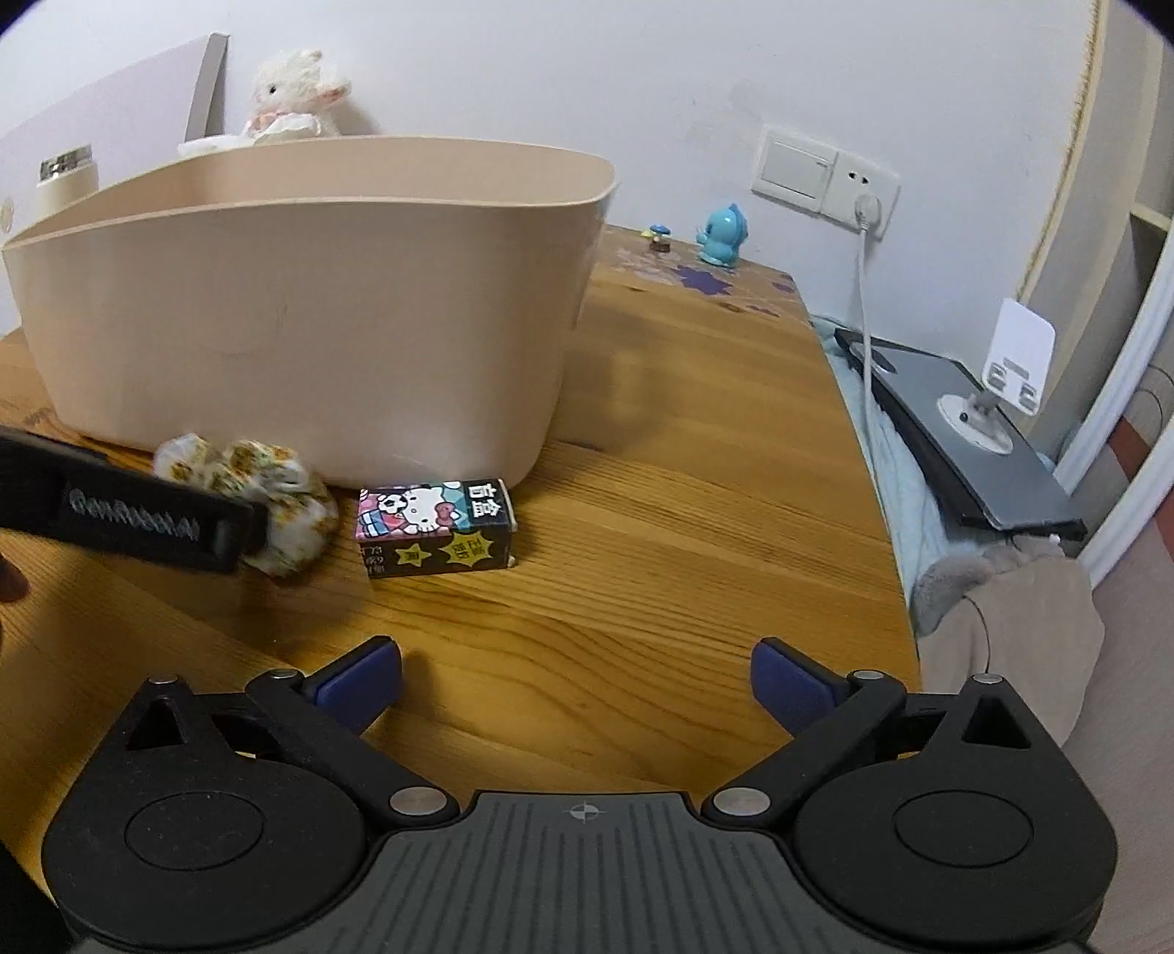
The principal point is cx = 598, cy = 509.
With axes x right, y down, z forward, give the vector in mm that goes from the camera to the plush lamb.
(-348, -503, 436)

